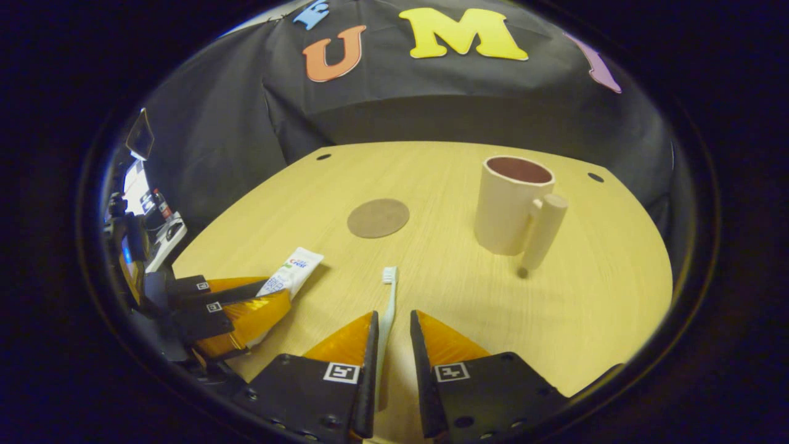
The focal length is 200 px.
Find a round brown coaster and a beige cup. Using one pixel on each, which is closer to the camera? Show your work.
Round brown coaster: pixel (379, 216), depth ≈ 28.8 cm
Beige cup: pixel (521, 211), depth ≈ 15.2 cm
Comparison: 15.2 < 28.8
Closer: beige cup
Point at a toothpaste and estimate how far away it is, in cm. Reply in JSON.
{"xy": [297, 269], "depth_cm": 18.6}
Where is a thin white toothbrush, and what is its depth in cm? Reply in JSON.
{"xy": [390, 272], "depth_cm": 20.1}
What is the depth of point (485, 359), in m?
0.064
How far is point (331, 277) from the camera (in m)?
0.208
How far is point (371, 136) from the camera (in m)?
0.652
